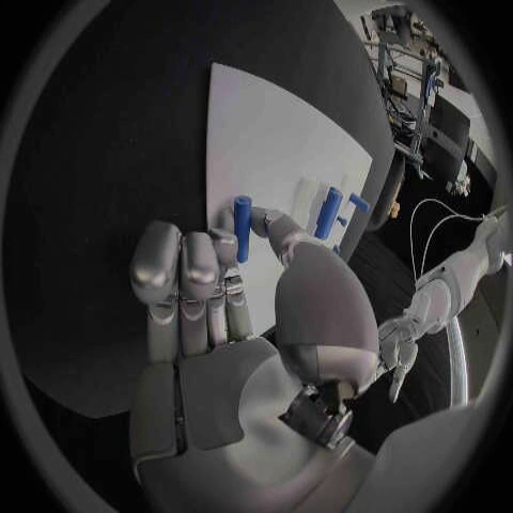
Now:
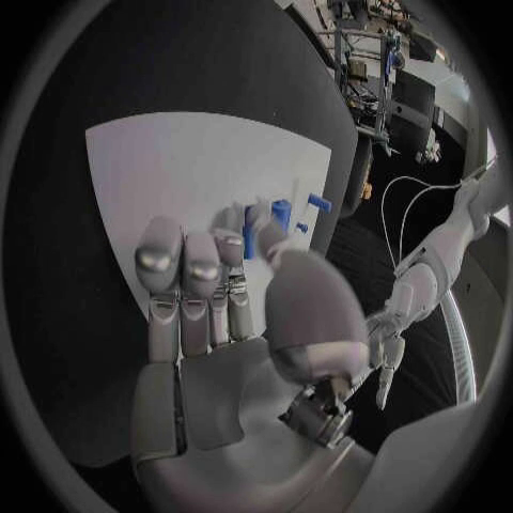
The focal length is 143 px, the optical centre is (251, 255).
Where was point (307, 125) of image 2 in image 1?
[358, 130]
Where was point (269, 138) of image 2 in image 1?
[333, 132]
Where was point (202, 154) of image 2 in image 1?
[290, 126]
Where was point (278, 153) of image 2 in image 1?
[336, 147]
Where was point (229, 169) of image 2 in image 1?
[304, 146]
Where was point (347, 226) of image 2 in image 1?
[371, 241]
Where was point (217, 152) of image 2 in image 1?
[300, 129]
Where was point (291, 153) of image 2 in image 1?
[344, 150]
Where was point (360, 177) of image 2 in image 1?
[390, 195]
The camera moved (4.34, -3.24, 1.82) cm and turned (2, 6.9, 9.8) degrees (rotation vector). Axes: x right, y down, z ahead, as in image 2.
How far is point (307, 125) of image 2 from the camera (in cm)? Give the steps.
Same point in image 1: (358, 130)
Lens distortion: too large to triangulate
Estimated depth ≈ 17.3 cm
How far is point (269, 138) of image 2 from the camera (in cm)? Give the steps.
Same point in image 1: (333, 132)
Lens distortion: too large to triangulate
Estimated depth ≈ 13.3 cm
